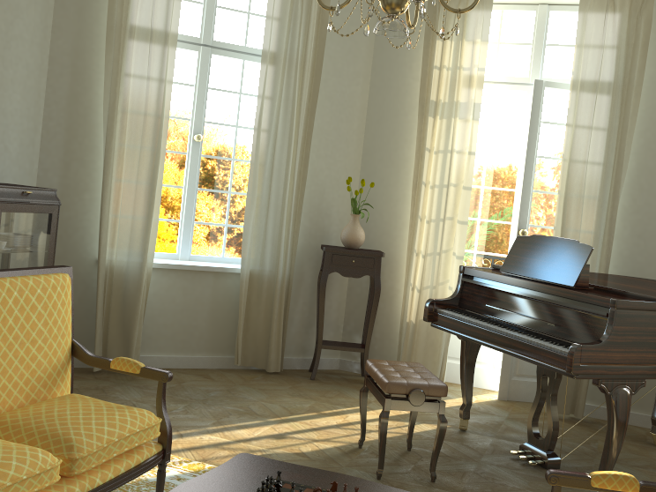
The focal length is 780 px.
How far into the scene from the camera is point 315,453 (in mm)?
4714

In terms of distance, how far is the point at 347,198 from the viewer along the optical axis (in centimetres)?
697

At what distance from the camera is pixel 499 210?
22.5ft

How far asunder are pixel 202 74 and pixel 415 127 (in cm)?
189

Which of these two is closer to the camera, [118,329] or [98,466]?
[98,466]

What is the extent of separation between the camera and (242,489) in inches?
107

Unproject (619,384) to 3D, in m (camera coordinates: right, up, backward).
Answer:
(1.57, -0.75, -4.22)

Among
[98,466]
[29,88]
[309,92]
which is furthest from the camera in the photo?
[309,92]

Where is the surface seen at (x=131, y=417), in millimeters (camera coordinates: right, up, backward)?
(-787, -687, -3177)

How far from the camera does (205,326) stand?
6.55 metres

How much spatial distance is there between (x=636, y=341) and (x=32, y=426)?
119 inches

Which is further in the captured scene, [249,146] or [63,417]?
[249,146]

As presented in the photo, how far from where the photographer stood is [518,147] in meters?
6.80

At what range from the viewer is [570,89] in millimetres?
6168

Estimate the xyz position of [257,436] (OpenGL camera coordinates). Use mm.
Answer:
(-441, -1186, -4914)

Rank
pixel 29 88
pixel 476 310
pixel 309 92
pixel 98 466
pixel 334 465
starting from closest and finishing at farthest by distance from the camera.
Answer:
pixel 98 466, pixel 334 465, pixel 476 310, pixel 29 88, pixel 309 92

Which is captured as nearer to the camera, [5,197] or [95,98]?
[5,197]

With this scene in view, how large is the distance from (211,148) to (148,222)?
3.47 ft

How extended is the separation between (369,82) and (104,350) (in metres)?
3.21

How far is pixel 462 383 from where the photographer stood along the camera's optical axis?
5.53 m

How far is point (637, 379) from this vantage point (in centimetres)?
428

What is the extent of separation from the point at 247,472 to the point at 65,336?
1.13 m

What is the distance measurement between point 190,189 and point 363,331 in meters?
1.94
